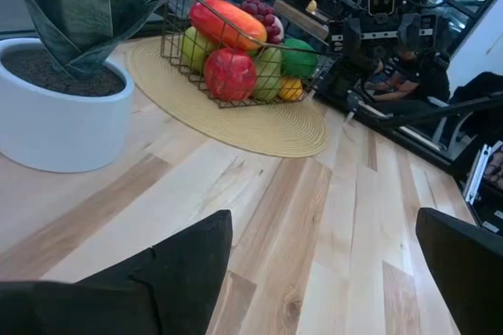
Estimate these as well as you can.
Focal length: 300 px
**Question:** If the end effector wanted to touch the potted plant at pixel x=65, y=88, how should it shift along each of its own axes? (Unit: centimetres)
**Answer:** In the end effector's own frame, reaching the potted plant at pixel x=65, y=88 takes a move of 18.9 cm left, 3.6 cm up and 14.1 cm forward.

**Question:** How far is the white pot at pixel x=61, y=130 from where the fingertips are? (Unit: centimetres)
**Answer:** 23.3 cm away.

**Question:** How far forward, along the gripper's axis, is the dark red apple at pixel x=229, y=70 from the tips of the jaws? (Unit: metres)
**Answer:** Estimated 0.380 m.

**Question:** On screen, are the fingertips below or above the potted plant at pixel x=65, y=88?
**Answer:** In the photo, the fingertips are below the potted plant at pixel x=65, y=88.

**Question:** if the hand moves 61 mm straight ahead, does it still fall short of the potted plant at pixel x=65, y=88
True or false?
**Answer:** True.

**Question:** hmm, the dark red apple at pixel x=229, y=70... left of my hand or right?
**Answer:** It's left for the dark red apple at pixel x=229, y=70.

